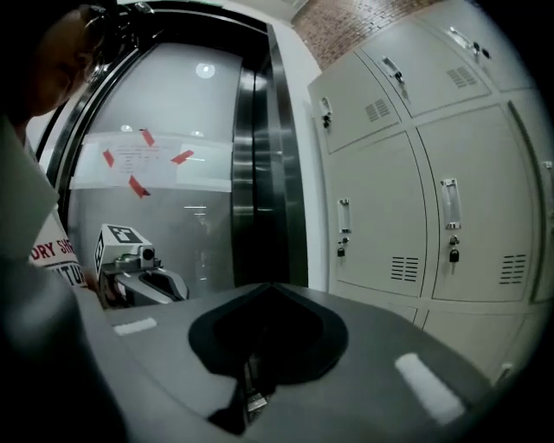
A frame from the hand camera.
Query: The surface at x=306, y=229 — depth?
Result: 41.3 cm
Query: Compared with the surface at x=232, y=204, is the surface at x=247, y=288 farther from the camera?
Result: no
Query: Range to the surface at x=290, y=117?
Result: 42.2 cm
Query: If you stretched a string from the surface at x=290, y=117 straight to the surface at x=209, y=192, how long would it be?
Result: 42.6 cm
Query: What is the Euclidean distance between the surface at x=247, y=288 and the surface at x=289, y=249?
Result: 26.7 cm
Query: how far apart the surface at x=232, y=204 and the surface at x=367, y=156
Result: 50.2 cm
